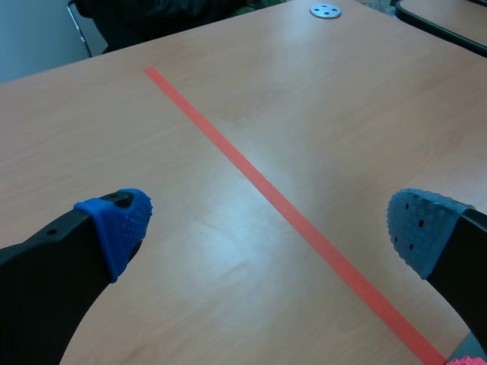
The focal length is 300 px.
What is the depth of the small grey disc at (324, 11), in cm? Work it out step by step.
Physical size ≈ 7.2 cm
Opposite edges: (310, 11), (340, 11)
Apparent size = 340 - 310 = 30 px
Distance = focal length * physical size / apparent size = 300 * 7.2 / 30 = 72.0 cm
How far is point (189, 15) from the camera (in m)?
0.784
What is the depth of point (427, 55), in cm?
58.9
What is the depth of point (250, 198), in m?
0.364
